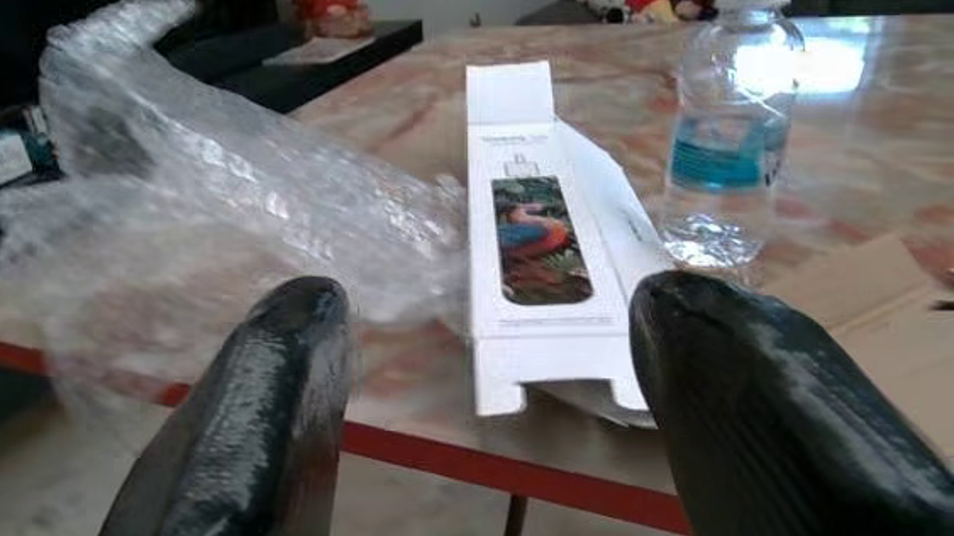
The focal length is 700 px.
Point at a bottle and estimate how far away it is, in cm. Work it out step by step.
Location: (741, 65)
Edge pixels: (681, 101), (791, 120)
Size in pixels = sqrt((791 - 681)**2 + (120 - 101)**2) = 112 px
Actual size ~ 4.9 cm
Depth = focal length * actual size / size in pixels = 700 * 4.9 / 112 = 30.6 cm
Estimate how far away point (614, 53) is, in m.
0.79
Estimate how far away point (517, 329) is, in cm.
25.4
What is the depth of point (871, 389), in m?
0.06
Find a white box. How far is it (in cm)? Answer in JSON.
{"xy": [571, 340], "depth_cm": 24.6}
